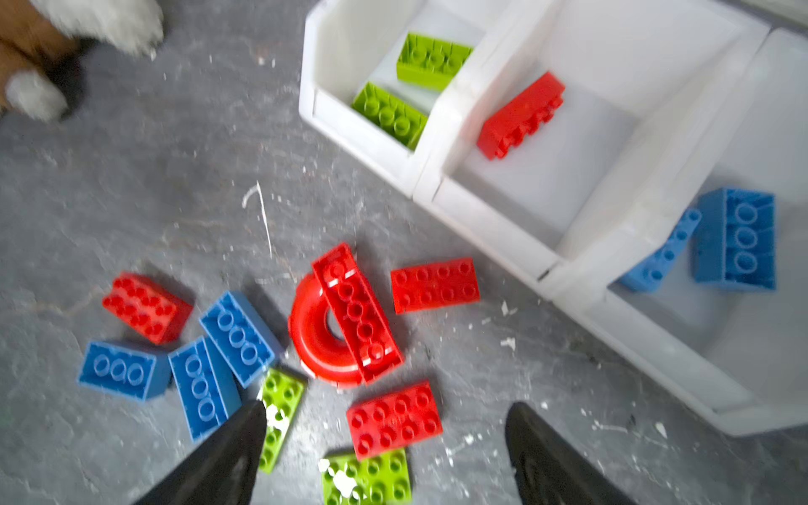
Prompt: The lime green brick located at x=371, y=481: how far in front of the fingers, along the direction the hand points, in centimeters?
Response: 5.0

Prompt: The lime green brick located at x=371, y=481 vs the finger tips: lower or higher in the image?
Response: lower

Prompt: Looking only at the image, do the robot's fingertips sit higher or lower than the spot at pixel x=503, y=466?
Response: higher

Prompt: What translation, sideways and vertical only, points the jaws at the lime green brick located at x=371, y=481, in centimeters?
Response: left 0.9; down 14.0

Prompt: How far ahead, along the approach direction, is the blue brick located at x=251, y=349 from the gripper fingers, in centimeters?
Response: 10.5

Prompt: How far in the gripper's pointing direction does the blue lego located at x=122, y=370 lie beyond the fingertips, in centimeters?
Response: 10.6

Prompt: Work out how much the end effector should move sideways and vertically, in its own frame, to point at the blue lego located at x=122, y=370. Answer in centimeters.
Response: left 21.4; down 9.7

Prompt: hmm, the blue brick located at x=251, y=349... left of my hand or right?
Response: left

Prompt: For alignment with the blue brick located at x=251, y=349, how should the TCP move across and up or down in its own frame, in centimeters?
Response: left 10.4; down 7.5

